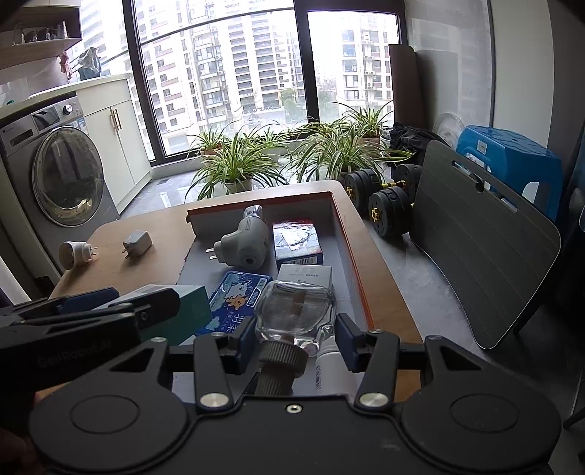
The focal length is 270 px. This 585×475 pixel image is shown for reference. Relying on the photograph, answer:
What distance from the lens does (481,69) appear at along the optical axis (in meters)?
0.775

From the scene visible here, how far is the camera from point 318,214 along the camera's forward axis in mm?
389

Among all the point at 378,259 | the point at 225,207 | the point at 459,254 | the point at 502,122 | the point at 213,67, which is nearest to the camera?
the point at 378,259

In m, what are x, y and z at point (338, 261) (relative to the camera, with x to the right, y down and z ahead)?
(0.056, 0.006, 0.331)

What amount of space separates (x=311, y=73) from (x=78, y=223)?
1.617 meters

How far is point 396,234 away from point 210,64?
1.616 m

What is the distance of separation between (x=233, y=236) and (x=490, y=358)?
0.675m

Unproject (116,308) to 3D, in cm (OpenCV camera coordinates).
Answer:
(-7.7, 2.3, 10.0)

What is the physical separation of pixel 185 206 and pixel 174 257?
0.563ft

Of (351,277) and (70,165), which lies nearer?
(351,277)

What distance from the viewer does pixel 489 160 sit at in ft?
1.743

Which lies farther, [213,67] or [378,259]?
[213,67]

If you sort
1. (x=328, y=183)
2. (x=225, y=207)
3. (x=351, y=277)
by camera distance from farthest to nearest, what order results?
(x=328, y=183), (x=225, y=207), (x=351, y=277)

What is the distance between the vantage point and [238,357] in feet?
0.314

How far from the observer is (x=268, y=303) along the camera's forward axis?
0.136 meters

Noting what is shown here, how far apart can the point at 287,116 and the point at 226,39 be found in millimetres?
725

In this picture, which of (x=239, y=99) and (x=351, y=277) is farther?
(x=239, y=99)

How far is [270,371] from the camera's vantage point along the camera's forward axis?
10.9 centimetres

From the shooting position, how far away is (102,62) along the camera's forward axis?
125.7cm

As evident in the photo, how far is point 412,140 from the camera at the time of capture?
1.142 metres

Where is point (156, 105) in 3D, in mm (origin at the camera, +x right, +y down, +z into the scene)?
(-994, -1104, 1592)

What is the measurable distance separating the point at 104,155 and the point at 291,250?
4.933 ft

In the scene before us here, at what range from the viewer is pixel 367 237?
1.211 feet
